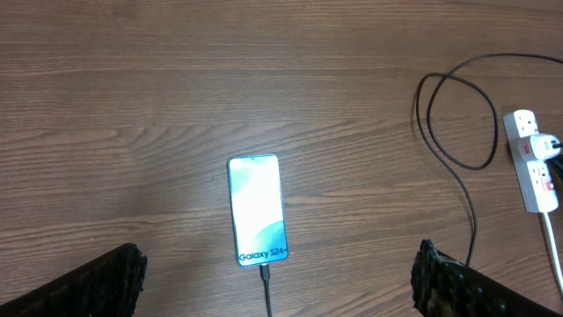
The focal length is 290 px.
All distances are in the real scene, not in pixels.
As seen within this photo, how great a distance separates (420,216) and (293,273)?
0.817ft

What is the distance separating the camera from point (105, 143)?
1.285ft

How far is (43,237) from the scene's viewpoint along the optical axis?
356mm

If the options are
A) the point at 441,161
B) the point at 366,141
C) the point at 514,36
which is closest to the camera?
the point at 366,141

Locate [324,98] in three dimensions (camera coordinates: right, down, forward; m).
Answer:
(0.072, -0.104, 0.492)

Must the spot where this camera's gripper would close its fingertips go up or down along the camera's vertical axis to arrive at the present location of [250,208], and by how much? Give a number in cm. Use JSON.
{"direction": "down", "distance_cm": 3.8}

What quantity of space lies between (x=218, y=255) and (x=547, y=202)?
24.72 inches

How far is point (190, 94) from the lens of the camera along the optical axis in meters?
0.433

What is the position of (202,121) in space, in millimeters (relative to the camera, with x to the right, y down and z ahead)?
(-120, -56, 431)

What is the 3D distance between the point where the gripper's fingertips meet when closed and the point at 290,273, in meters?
0.361

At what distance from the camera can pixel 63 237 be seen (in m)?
0.361

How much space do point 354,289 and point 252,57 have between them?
16.01 inches

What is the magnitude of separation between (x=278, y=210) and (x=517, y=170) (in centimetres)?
50.9

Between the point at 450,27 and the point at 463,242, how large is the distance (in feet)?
1.440

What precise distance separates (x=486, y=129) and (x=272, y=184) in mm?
464

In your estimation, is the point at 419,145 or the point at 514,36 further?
the point at 514,36

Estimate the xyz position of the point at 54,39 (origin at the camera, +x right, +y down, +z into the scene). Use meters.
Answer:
(-0.319, -0.168, 0.397)

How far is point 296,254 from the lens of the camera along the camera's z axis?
43.5 cm

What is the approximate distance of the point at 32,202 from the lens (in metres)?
0.359

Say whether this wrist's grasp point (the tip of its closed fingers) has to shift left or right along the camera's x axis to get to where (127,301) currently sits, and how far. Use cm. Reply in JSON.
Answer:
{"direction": "left", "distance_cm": 4.7}

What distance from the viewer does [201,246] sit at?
402 mm

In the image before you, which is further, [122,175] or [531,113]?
[531,113]

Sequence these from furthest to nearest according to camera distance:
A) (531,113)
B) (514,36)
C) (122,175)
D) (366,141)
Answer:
1. (514,36)
2. (531,113)
3. (366,141)
4. (122,175)

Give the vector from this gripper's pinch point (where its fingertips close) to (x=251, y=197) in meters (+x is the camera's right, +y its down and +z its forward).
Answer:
(-0.045, 0.023, 0.328)

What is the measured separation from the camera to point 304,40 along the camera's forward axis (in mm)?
502

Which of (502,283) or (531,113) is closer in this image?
(502,283)

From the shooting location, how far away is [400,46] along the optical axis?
556mm
